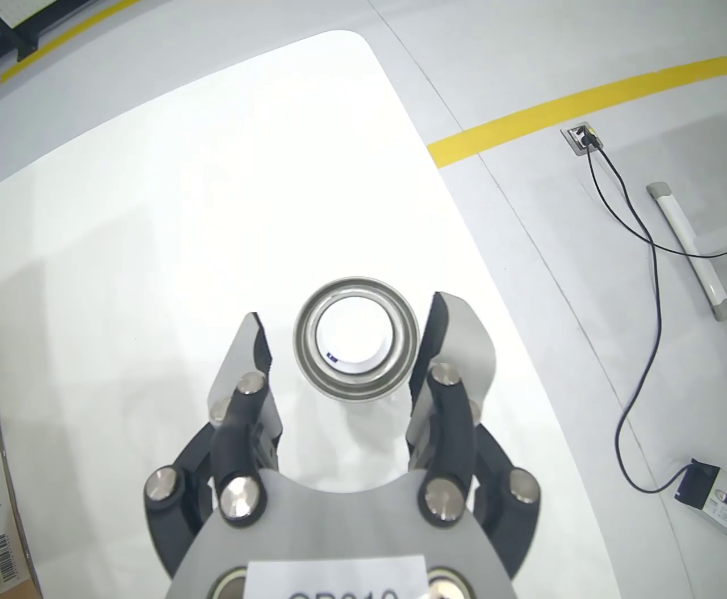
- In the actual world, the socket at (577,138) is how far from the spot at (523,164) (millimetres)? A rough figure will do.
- 241 millimeters.
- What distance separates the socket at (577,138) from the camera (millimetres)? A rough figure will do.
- 889 millimeters.
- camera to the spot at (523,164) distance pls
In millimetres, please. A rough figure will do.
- 881 millimeters.
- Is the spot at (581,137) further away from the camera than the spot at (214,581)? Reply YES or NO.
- YES.
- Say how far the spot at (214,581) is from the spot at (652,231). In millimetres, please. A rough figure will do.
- 1267 millimeters.
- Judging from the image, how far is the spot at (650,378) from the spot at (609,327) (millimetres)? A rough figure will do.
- 175 millimeters.
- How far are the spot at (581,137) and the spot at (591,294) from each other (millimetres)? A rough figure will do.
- 574 millimeters.
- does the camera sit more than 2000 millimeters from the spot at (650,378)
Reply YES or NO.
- NO.
